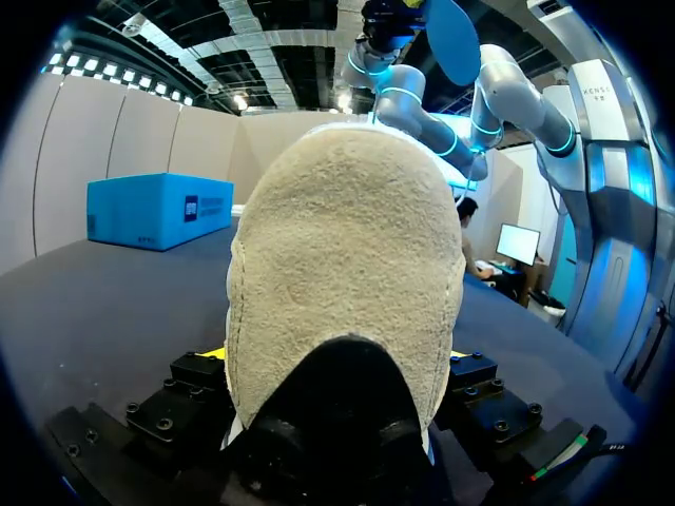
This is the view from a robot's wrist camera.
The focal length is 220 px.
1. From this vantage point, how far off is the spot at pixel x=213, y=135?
79.0 in
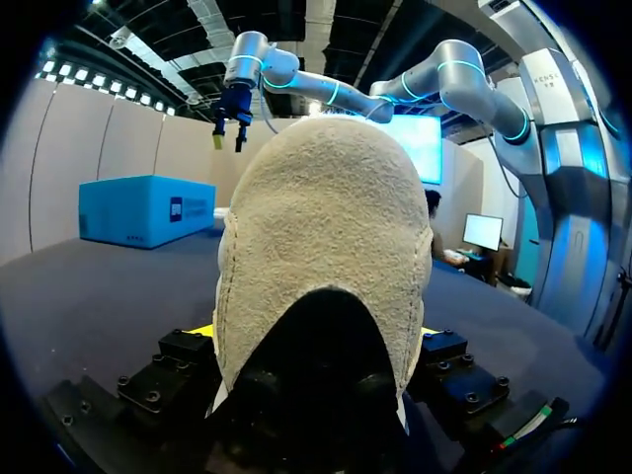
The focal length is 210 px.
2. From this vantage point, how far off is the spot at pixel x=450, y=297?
9.4 in
